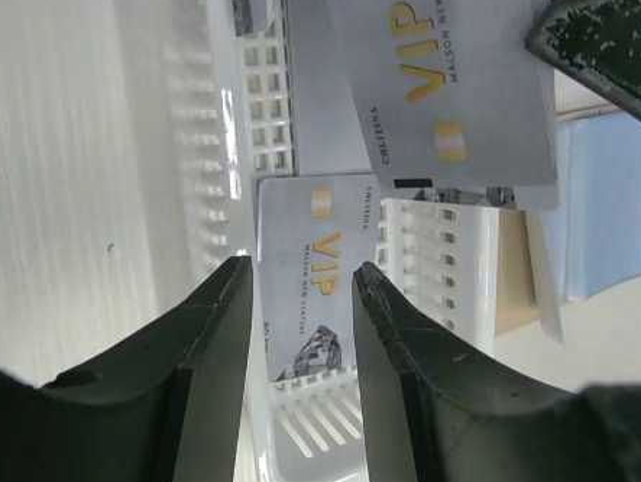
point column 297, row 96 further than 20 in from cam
no
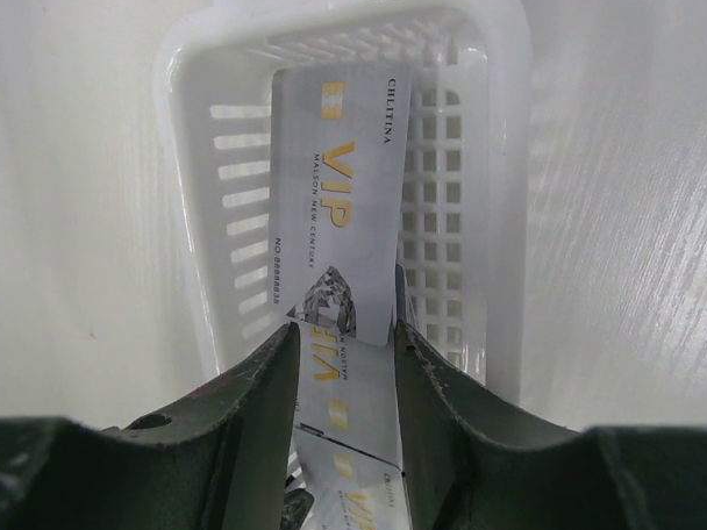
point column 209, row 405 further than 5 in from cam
no
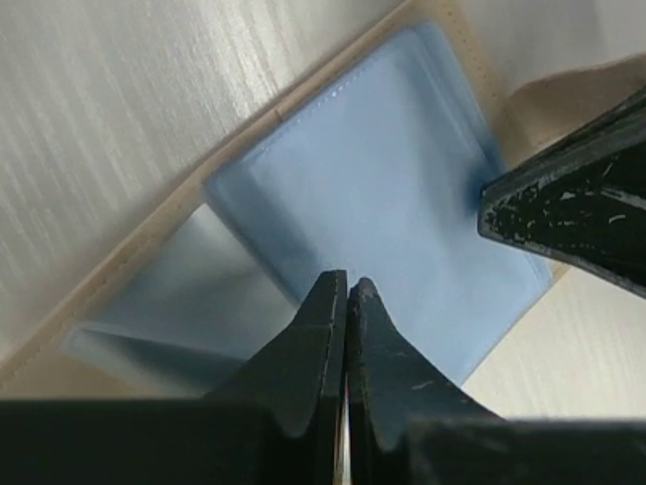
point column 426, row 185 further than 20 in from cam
no
